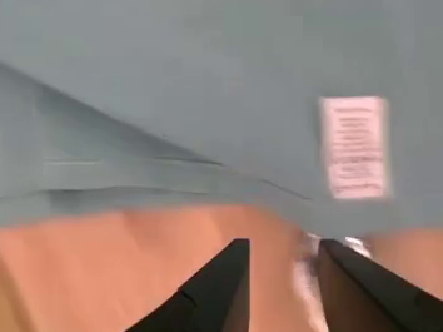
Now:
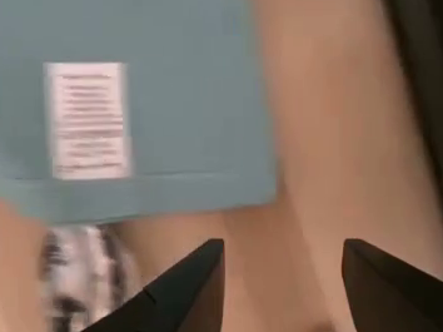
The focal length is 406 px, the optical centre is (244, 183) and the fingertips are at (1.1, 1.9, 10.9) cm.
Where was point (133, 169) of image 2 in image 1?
[392, 189]
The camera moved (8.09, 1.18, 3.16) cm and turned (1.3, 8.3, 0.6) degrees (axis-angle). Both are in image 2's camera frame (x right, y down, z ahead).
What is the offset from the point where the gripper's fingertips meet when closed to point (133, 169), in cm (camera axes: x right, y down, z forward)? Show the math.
Match in image 1: (392, 189)
Lens distortion: small
Corrected for the turn = (392, 189) rotated by (-1.3, -8.3, -0.6) degrees = (328, 197)
Disparity in x = 328 - 133 = 195 px
Pixels from centre = 328 - 244 = 84 px
Depth = (focal length * move right - pixels from centre * move ahead) / disparity = (406 * 8.09 - 84 * 3.16) / 195 = (3284.54 - 265.44) / 195 = 3019.1 / 195 = 15.5 cm
Right of the camera = (x - centre x) * depth / focal length = (133 - 244) * 15.5 / 406 = -4.2 cm
Down from the camera = (y - centre y) * depth / focal length = (169 - 183) * 15.5 / 406 = -0.5 cm
From the fingertips = (right, down, depth) - fingertips = (-4.2, -0.5, 15.5) - (1.1, 1.9, 10.9) = (-5.3, -2.4, 4.6) cm
Is that point where the fingertips would close? no
